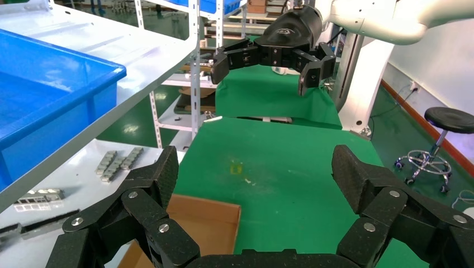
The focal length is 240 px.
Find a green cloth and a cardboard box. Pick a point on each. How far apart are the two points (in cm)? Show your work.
Green cloth: pixel (257, 92), depth ≈ 136.4 cm
Cardboard box: pixel (208, 218), depth ≈ 53.8 cm
Offset in the image plane ≈ 46.5 cm
Depth offset = 136.4 − 53.8 = 82.6 cm
Total distance = √(offset in the image plane² + depth offset²) = √(46.5² + 82.6²) = 94.8 cm
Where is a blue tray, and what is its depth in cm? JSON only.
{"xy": [58, 82], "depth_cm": 40.7}
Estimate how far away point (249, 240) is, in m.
0.505
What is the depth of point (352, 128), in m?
1.945
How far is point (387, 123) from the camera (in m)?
2.644
